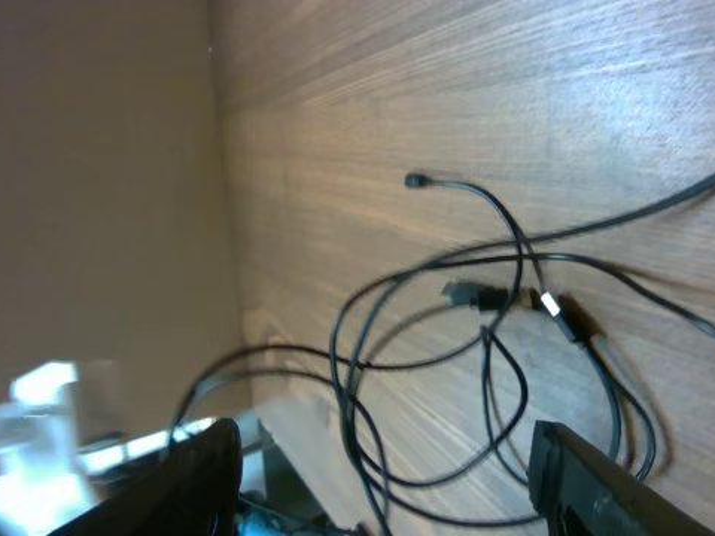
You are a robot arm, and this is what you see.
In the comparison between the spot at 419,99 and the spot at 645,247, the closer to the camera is the spot at 645,247.
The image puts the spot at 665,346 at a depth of 0.203 meters.
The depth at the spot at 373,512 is 0.510 meters.
